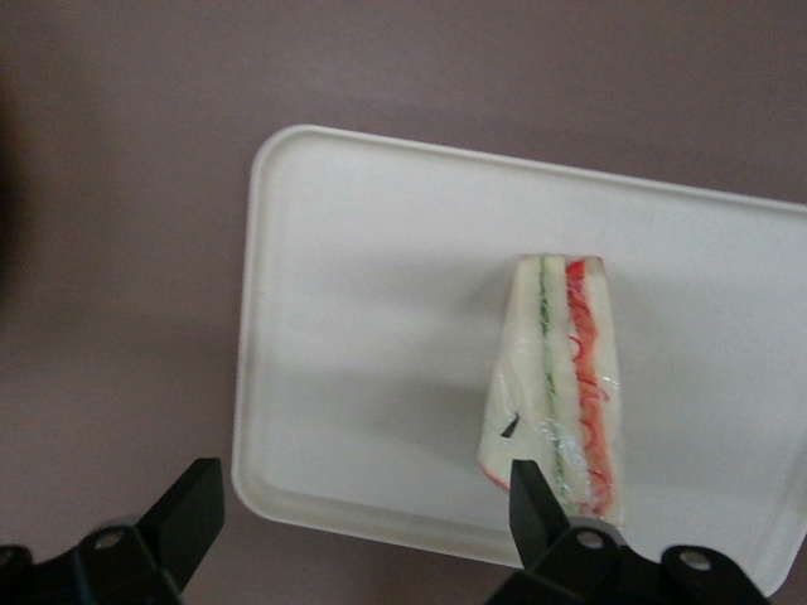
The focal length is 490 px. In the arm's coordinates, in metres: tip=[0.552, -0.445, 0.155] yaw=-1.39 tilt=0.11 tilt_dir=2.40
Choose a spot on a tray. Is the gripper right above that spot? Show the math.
Tray: at (366, 328)
Where the gripper would land: (407, 336)
Offset right in the picture ≈ -0.027 m
Offset up in the picture ≈ 0.005 m
Picture right, in the arm's axes = (cos(yaw), sin(yaw)) = (cos(-1.39), sin(-1.39)) = (0.180, -0.984)
Picture up, in the arm's axes = (-sin(yaw), cos(yaw)) = (0.984, 0.180)
Move = offset right × picture right + offset up × picture up = -0.027 × (0.180, -0.984) + 0.005 × (0.984, 0.180) = (0.000, 0.027) m
New position = tip + move = (0.552, -0.445) + (0.000, 0.027) = (0.552, -0.418) m
Length of the move = √(0.000² + 0.027²) = 0.027 m
Lined up (within 0.02 m)? 0.027 ≥ 0.02, so no
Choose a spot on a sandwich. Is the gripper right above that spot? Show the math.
Sandwich: at (561, 392)
Where the gripper would land: (407, 336)
Offset right in the picture ≈ 0.080 m
Offset up in the picture ≈ -0.006 m
Picture right, in the arm's axes = (cos(yaw), sin(yaw)) = (cos(-1.39), sin(-1.39)) = (0.180, -0.984)
Picture up, in the arm's axes = (-sin(yaw), cos(yaw)) = (0.984, 0.180)
Move = offset right × picture right + offset up × picture up = 0.080 × (0.180, -0.984) + (-0.006) × (0.984, 0.180) = (0.008, -0.080) m
New position = tip + move = (0.552, -0.445) + (0.008, -0.080) = (0.560, -0.525) m
Length of the move = √(0.008² + (-0.080)²) = 0.080 m
Lined up (within 0.02 m)? 0.080 ≥ 0.02, so no
